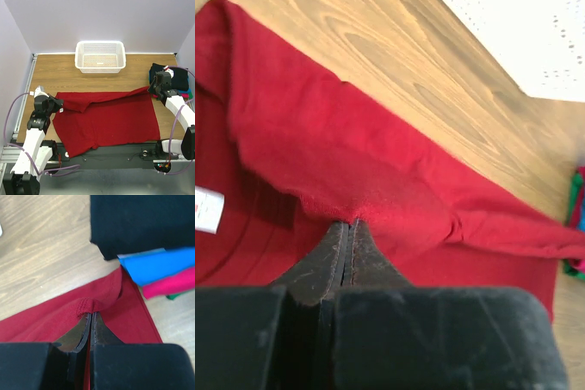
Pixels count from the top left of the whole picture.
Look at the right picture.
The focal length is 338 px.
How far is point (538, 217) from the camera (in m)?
0.45
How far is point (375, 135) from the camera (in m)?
0.31
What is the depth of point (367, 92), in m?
0.32
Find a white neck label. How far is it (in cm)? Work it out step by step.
Position in the image: (200, 208)
Endpoints: (195, 228), (206, 189)
Size in the image = √((206 - 195)² + (228 - 189)²) = 41 px
Real size ≈ 2.7 cm
Depth = focal length × real size / size in the image = 338 × 2.7 / 41 = 22.3 cm
